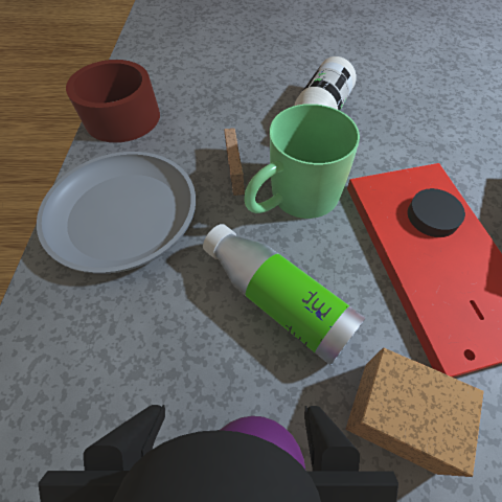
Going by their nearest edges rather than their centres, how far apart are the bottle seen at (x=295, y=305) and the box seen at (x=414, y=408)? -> 21 mm
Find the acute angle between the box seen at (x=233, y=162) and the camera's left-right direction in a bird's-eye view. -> 82°
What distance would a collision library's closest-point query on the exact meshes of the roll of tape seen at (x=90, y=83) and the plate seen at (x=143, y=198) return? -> 40 mm
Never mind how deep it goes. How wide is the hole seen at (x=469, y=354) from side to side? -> 9 mm
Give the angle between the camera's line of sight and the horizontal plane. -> 59°
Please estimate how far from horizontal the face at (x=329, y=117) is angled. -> 90°
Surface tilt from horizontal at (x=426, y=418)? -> 0°
